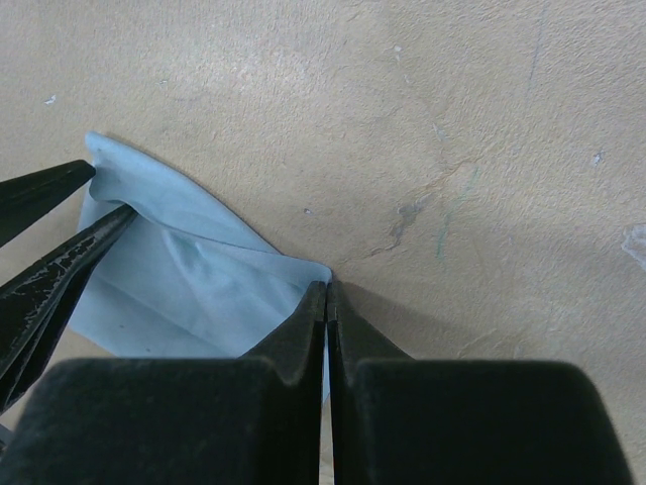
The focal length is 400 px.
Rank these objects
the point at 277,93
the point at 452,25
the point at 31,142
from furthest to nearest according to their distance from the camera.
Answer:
1. the point at 31,142
2. the point at 277,93
3. the point at 452,25

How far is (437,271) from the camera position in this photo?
5.48 inches

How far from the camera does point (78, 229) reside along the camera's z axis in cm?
17.6

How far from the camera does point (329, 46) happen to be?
125mm

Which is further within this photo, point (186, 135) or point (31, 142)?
point (31, 142)

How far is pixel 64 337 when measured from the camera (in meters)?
0.206

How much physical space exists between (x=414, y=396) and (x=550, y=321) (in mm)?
123

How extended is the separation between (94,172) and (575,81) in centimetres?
16.9

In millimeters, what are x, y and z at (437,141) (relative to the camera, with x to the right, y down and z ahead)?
(34, -34, 125)

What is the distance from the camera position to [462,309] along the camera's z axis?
14.1 centimetres

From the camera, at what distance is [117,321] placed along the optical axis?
0.621ft

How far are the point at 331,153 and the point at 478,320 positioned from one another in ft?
0.258

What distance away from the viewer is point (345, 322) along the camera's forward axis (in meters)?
0.101

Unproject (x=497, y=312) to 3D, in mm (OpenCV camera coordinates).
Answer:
(59, 23, 138)

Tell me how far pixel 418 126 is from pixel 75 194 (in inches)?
5.86

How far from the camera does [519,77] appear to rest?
11.4 cm

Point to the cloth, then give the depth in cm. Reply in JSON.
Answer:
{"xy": [192, 274], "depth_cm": 16.6}

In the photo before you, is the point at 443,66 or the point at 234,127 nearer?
the point at 443,66
